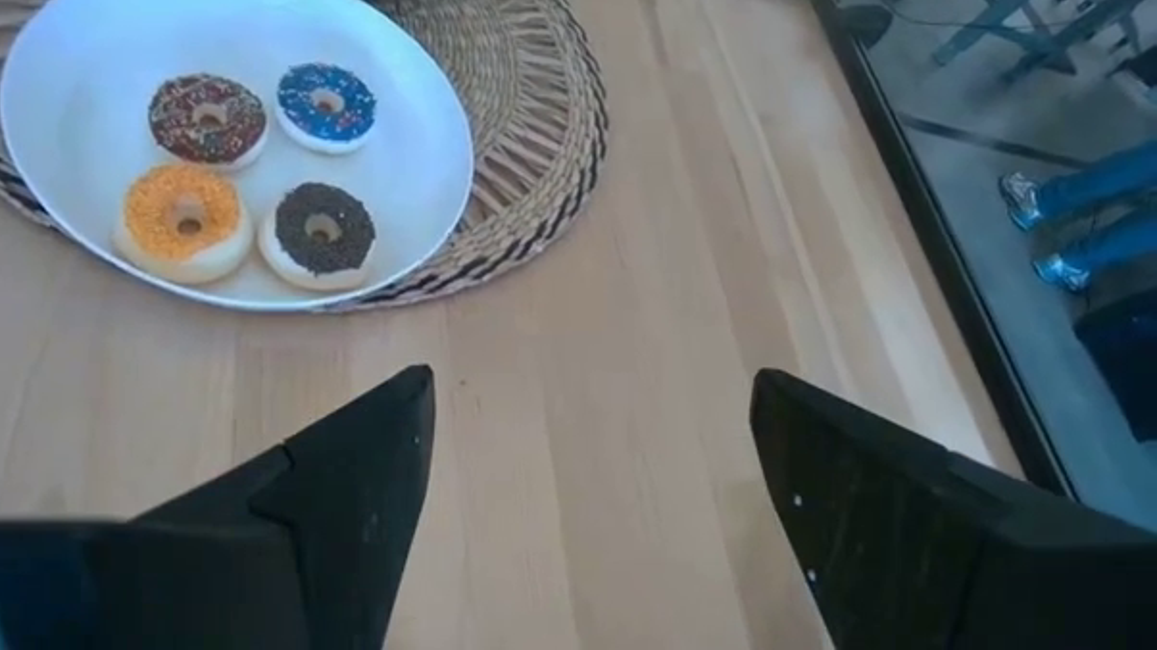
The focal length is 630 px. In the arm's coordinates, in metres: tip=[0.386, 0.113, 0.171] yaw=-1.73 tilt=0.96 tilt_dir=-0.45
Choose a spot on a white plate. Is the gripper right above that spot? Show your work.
White plate: at (60, 45)
Where the gripper would land: (396, 560)
Offset right in the picture ≈ -0.176 m
Offset up in the picture ≈ 0.193 m
Picture right, in the arm's axes = (cos(yaw), sin(yaw)) = (cos(-1.73), sin(-1.73)) = (-0.159, -0.987)
Picture up, in the arm's axes = (-sin(yaw), cos(yaw)) = (0.987, -0.159)
Move = offset right × picture right + offset up × picture up = -0.176 × (-0.159, -0.987) + 0.193 × (0.987, -0.159) = (0.218, 0.143) m
New position = tip + move = (0.386, 0.113) + (0.218, 0.143) = (0.604, 0.256) m
Distance to move = √(0.218² + 0.143²) = 0.261 m
Lined up (within 0.02 m)? 0.261 ≥ 0.02, so no
